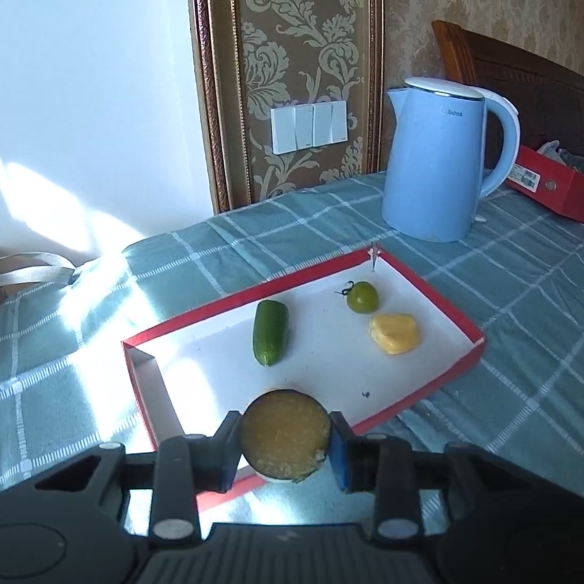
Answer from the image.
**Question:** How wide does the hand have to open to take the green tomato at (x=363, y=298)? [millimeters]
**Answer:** 35 mm

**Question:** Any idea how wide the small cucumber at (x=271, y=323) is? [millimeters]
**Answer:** 33 mm

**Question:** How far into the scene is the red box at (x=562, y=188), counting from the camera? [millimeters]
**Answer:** 550 mm

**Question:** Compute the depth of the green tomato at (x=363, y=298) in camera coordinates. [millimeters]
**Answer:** 399 mm

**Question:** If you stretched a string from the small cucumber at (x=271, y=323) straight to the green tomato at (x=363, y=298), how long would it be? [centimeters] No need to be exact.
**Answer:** 10 cm

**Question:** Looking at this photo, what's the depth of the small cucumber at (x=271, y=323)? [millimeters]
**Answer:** 365 mm

